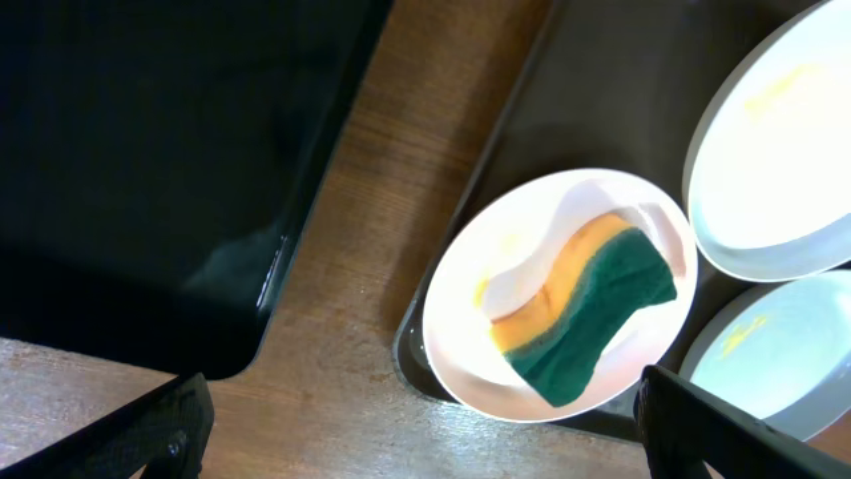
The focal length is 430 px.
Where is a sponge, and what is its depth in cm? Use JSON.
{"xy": [609, 278], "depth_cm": 25.6}
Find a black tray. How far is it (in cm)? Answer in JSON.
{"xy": [630, 64], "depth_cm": 24.8}
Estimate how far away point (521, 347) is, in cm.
27.0
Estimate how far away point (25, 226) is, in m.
0.221
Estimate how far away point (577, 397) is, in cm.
28.9
